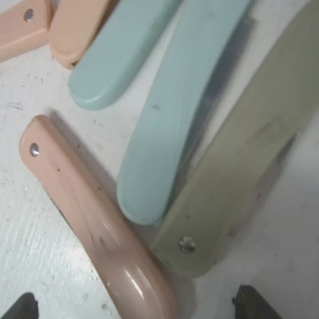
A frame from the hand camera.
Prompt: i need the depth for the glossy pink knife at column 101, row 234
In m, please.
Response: 0.105 meters, roughly.

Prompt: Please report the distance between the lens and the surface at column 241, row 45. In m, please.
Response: Around 0.099 meters.

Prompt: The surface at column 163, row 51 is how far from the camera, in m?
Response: 0.107 meters.

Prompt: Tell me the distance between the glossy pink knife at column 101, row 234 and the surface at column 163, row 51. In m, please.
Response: Around 0.069 meters, point to point.

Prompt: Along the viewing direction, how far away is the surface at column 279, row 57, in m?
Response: Depth: 0.096 meters.

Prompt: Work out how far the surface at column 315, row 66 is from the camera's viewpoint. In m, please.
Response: 0.091 meters or so.

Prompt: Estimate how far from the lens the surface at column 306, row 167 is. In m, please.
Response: I'd estimate 0.096 meters.

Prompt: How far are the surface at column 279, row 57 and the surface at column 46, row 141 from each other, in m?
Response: Somewhere around 0.091 meters.

